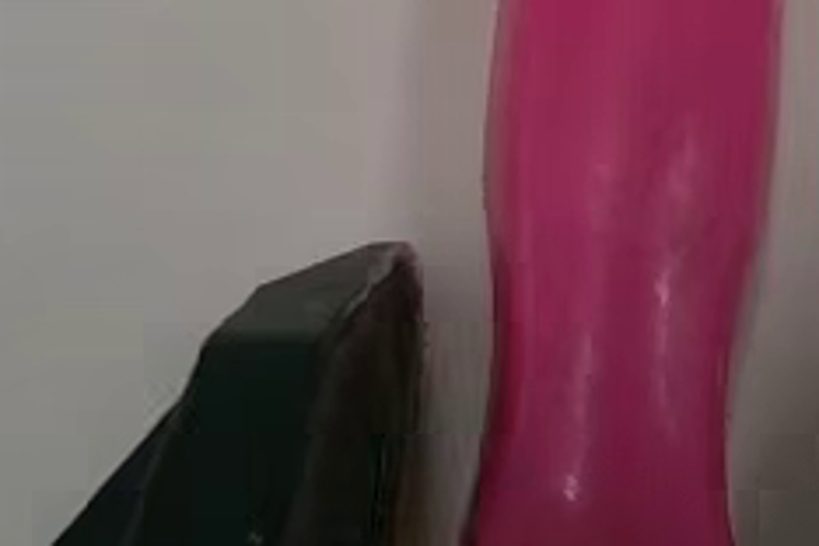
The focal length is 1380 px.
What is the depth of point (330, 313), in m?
0.09
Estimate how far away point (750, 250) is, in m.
0.10
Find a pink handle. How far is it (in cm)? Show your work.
Pixel: (635, 82)
Edge pixels: (500, 34), (776, 57)
Size in pixels = sqrt((776 - 500)**2 + (57 - 34)**2) = 277 px
Real size ~ 2.0 cm
Distance from the camera = focal length * real size / size in pixels = 1380 * 2.0 / 277 = 10.0 cm
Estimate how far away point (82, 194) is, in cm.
11.1
